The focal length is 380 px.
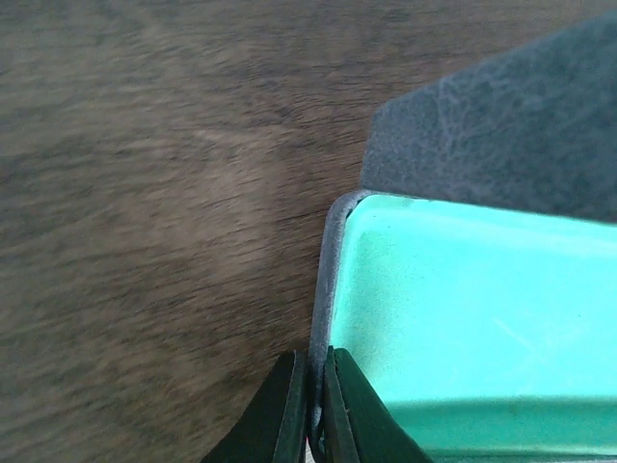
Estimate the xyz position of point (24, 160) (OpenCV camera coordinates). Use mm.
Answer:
(-62, -16, 81)

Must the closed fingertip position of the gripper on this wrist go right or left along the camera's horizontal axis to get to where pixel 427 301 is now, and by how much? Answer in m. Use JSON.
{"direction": "right", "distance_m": 0.031}

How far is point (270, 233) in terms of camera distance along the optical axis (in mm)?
98

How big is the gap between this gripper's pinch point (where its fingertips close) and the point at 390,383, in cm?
2.3

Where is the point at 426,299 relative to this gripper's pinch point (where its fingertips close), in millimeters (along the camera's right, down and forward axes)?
(31, -17, 8)

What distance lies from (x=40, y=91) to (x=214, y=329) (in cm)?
6.6

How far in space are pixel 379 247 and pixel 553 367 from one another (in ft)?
0.225

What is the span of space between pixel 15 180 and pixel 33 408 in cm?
4.9

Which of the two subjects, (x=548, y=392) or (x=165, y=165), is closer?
(x=165, y=165)

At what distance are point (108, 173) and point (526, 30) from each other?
140 mm

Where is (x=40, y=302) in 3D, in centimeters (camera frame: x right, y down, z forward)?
(-5.9, 1.5, 8.1)

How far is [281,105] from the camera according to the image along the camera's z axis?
0.328ft

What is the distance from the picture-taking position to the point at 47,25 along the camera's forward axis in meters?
0.083

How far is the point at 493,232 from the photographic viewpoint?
10.5 centimetres

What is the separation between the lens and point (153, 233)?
8.9 cm

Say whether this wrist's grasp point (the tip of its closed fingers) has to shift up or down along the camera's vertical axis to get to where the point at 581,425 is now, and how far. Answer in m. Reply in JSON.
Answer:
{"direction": "down", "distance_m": 0.024}

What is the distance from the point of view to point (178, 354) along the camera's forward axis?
0.295ft

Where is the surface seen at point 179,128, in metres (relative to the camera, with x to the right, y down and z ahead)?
(-0.032, -0.026, 0.092)

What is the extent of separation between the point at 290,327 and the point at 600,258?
9.8 centimetres

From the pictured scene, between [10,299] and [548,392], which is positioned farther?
[548,392]

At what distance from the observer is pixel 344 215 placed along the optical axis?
96 millimetres

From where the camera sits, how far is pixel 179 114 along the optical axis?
0.301ft

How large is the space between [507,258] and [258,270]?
71 millimetres

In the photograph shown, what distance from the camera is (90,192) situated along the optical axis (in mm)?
85
